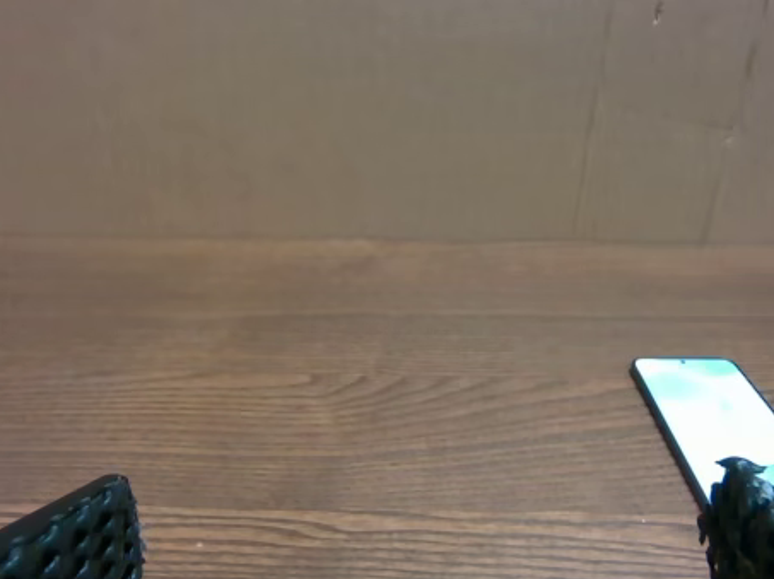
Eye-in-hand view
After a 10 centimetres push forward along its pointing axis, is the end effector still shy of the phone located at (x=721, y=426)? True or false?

True.

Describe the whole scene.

A brown wood-grain surface fills the lower part of the view, with a plain tan-brown backdrop behind it. A phone lies face up near the right edge, reflecting light. Black textured gripper fingers poke in at the bottom left and bottom right corners.

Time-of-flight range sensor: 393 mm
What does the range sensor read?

393 mm

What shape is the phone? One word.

Rectangular

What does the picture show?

A wooden surface with an object that has a bright, glossy screen lying at the right, and dark gripper fingers at the lower corners.

